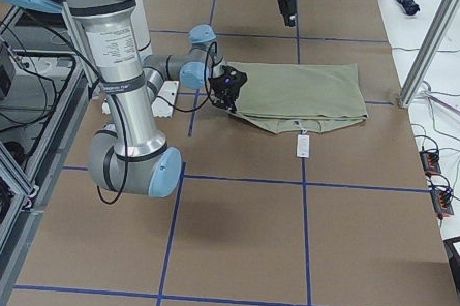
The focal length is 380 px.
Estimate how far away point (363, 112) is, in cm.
139.5
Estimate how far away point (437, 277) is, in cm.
105.1
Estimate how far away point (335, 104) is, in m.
1.443
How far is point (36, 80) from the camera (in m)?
2.539
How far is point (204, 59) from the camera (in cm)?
109.3
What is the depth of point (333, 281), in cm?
104.4
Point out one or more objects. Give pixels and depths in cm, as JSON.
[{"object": "red electronics board", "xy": [429, 159], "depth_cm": 137.6}]
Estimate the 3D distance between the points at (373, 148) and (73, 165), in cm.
101.9
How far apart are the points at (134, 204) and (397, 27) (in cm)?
160.1
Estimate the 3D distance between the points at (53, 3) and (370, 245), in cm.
97.1
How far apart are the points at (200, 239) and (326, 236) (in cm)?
37.0
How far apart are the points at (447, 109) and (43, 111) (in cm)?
225.7
